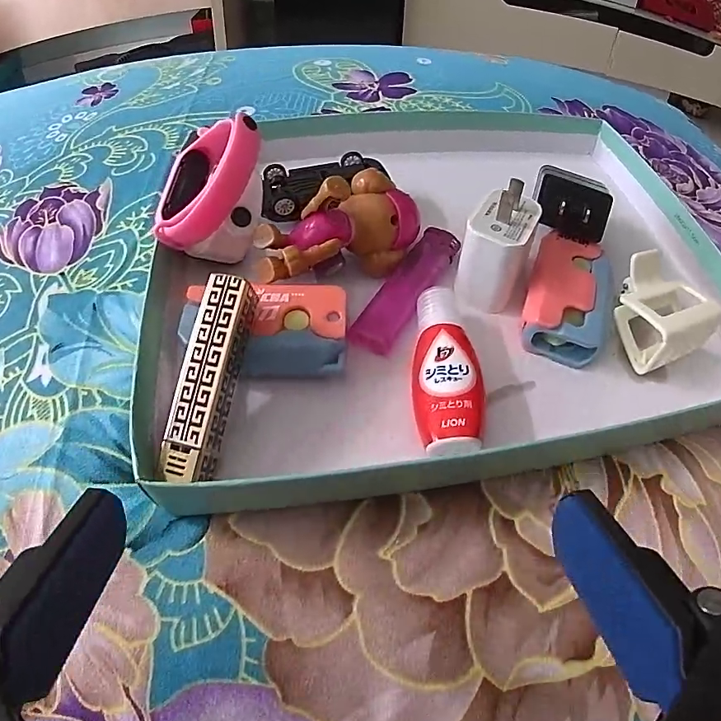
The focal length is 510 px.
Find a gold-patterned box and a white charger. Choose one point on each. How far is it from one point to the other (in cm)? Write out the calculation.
Gold-patterned box: at (204, 375), depth ≈ 17.3 cm
White charger: at (498, 254), depth ≈ 20.1 cm
Gap across the image ≈ 12.4 cm
Depth gap = 20.1 − 17.3 = 2.8 cm
Distance = √(gap across the image² + depth gap²) = √(12.4² + 2.8²) = 12.7 cm
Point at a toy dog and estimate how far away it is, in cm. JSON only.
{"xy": [353, 226], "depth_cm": 22.0}
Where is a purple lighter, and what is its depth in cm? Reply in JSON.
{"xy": [402, 302], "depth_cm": 22.4}
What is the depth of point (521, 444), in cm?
15.7
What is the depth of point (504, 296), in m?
0.220
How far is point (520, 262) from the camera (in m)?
0.206
